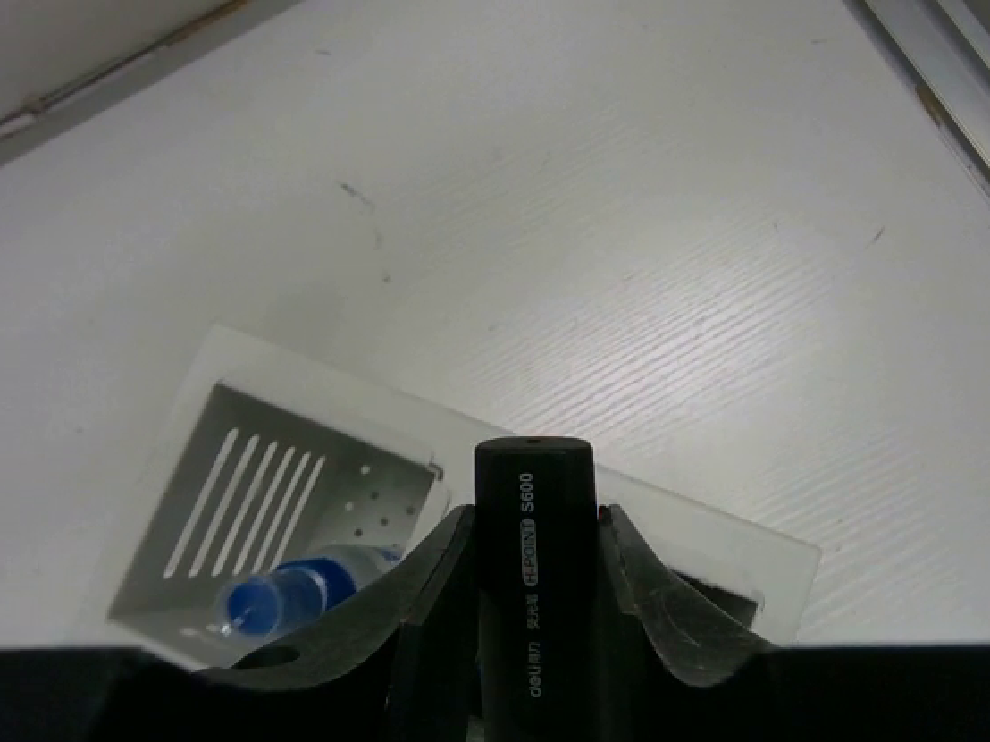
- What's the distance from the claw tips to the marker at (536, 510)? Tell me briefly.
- About 0.7 inches from the marker at (536, 510).
